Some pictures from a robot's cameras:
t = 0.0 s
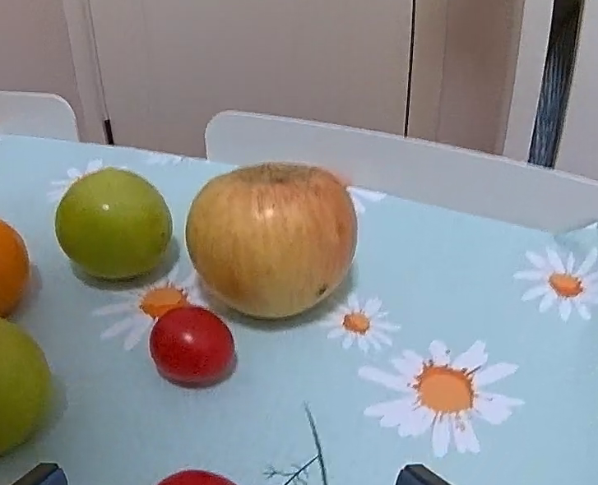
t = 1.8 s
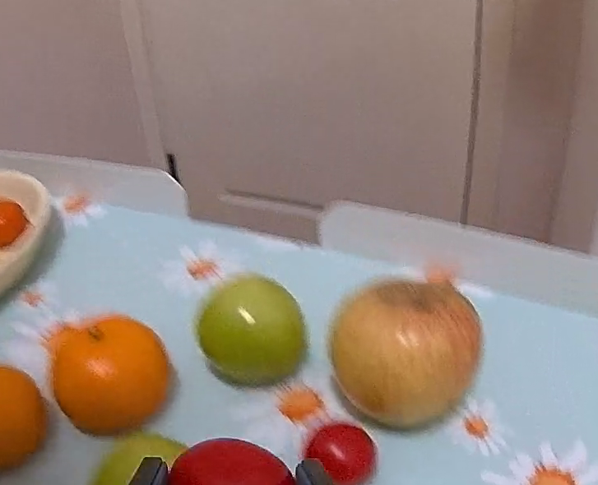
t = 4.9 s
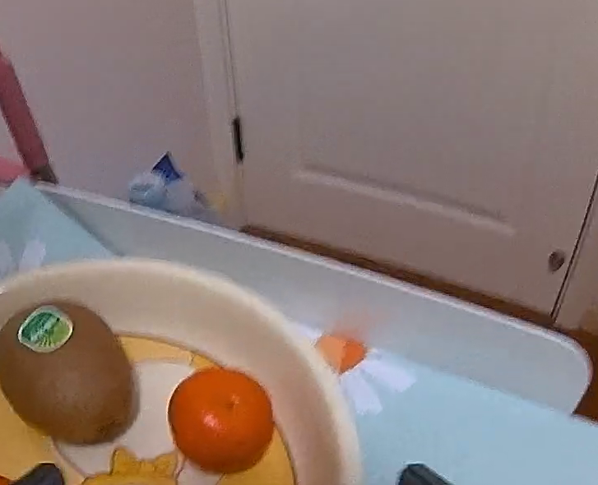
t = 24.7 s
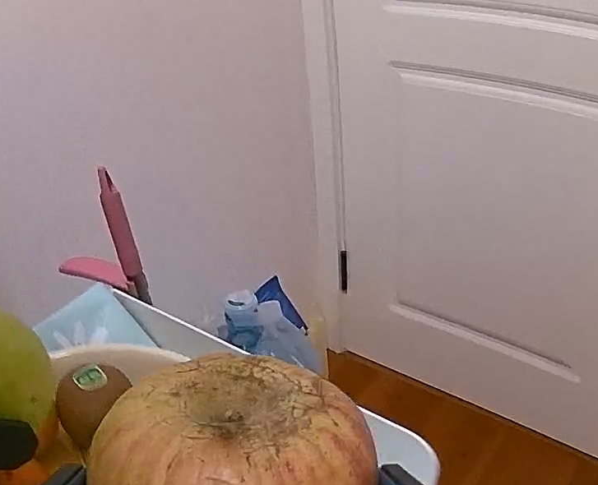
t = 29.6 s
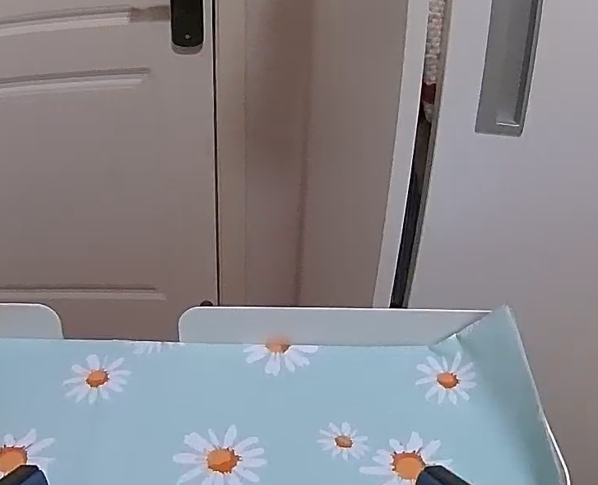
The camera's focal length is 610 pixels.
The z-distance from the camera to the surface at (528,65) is 0.49 meters.
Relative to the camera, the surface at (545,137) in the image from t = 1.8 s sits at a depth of 1.17 meters.
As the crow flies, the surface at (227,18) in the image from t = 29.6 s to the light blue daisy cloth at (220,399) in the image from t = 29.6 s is 0.96 meters.
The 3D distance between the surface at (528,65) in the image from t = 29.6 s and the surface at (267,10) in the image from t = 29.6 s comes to 0.83 meters.
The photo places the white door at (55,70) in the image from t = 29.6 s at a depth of 1.23 meters.
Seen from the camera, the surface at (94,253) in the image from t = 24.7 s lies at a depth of 0.99 meters.
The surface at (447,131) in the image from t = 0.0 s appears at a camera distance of 1.25 meters.
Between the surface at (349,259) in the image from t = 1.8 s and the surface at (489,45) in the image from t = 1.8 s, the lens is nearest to the surface at (349,259) in the image from t = 1.8 s.
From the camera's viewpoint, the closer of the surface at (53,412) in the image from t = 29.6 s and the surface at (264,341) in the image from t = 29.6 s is the surface at (53,412) in the image from t = 29.6 s.
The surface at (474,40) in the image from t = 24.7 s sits 1.08 meters from the camera.
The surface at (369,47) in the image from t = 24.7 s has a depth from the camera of 1.22 meters.
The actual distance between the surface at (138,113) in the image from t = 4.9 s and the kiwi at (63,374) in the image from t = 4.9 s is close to 0.99 meters.
